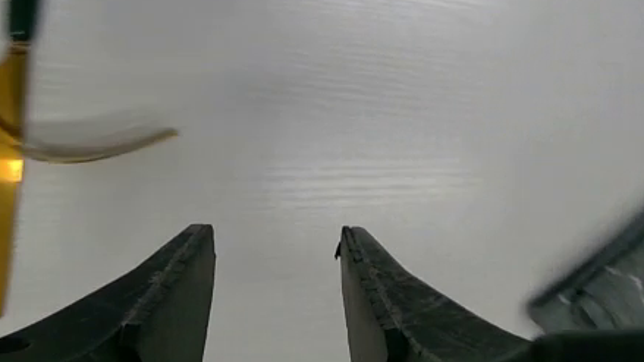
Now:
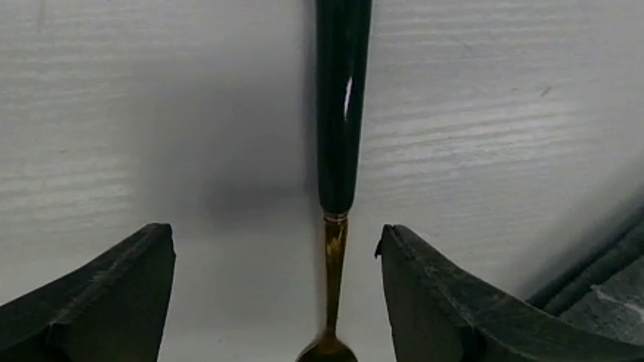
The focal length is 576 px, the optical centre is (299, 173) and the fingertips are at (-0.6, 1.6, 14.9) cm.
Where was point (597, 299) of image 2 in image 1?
[612, 275]
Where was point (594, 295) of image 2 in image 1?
[609, 273]
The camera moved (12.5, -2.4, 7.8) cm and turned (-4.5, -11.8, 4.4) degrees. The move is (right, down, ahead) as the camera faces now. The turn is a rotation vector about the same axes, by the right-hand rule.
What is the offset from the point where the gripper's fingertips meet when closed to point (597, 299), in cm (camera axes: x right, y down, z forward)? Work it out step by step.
In image 1: (612, 275)
Lens distortion: small
Corrected for the turn = (612, 275) rotated by (4.5, 11.8, -4.4) degrees = (790, 208)
Shift in x = 790 - 597 = 193 px
Pixels from centre = 790 - 299 = 491 px
Depth = (focal length * move right - pixels from centre * move ahead) / shift = (576 * 12.5 - 491 * 7.8) / 193 = (7200 - 3829.8) / 193 = 3370.2 / 193 = 17.5 cm
Right of the camera ≈ 9.2 cm
Down from the camera ≈ 3.9 cm
Offset = (right, down, depth) - fingertips = (9.2, 3.9, 17.5) - (-0.6, 1.6, 14.9) = (9.8, 2.3, 2.6) cm
Would closing now pinch that exact spot? no
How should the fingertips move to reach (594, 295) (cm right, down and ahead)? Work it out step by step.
In image 1: (609, 273)
Lens distortion: small
Corrected for the turn = (609, 273) rotated by (4.5, 11.8, -4.4) degrees = (786, 206)
Shift in x = 786 - 594 = 192 px
Pixels from centre = 786 - 299 = 487 px
Depth = (focal length * move right - pixels from centre * move ahead) / shift = (576 * 12.5 - 487 * 7.8) / 192 = (7200 - 3798.6) / 192 = 3401.4 / 192 = 17.7 cm
Right of the camera = (x - centre x) * depth / focal length = (594 - 299) * 17.7 / 576 = 9.1 cm
Down from the camera = (y - centre y) * depth / focal length = (295 - 173) * 17.7 / 576 = 3.7 cm
Offset = (right, down, depth) - fingertips = (9.1, 3.7, 17.7) - (-0.6, 1.6, 14.9) = (9.7, 2.1, 2.8) cm
Would closing now pinch that exact spot? no
